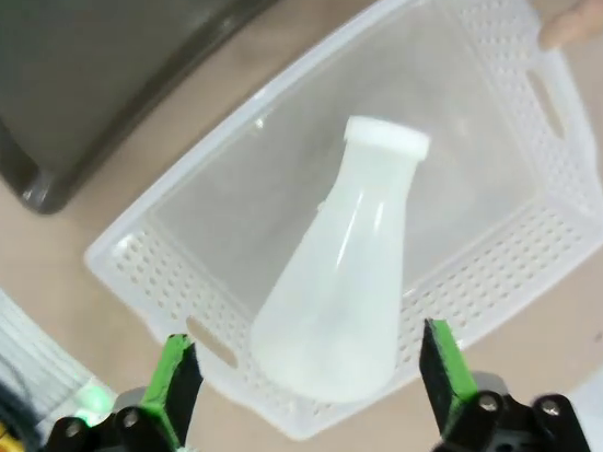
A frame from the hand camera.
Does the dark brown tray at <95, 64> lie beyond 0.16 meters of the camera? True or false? True.
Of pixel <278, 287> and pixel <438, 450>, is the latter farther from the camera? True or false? False.
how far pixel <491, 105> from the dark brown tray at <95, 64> 0.281 meters.
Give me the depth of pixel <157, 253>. 0.269 meters.
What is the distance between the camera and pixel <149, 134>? 0.259 meters.
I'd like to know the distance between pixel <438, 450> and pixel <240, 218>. 0.231 meters.
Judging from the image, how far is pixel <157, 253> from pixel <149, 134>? 0.084 meters.
